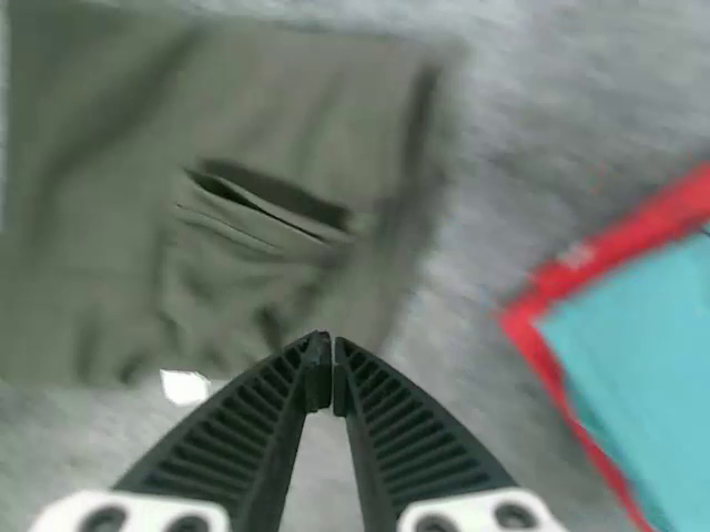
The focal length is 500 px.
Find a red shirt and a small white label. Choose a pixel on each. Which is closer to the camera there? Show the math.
Red shirt: at (577, 267), depth ≈ 20.5 cm
Small white label: at (183, 385), depth ≈ 23.5 cm
Comparison: 20.5 < 23.5
Answer: red shirt
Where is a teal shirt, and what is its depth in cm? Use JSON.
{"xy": [634, 376], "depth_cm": 18.2}
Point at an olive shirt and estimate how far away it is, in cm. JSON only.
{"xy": [166, 221], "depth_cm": 21.8}
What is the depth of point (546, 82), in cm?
22.6
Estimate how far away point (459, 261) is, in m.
0.232
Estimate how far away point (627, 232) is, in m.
0.202
